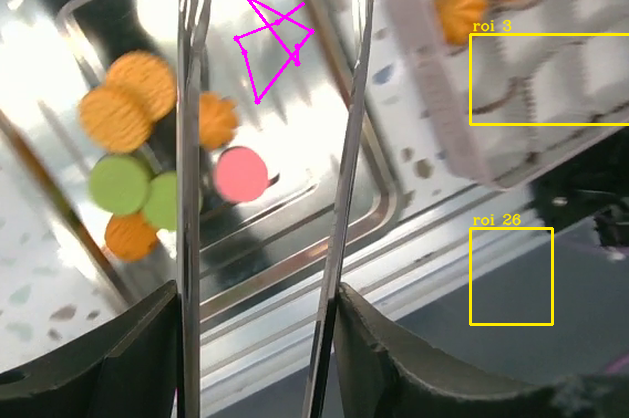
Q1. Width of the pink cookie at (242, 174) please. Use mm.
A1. 42 millimeters

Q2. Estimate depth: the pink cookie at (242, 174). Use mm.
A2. 336 millimeters

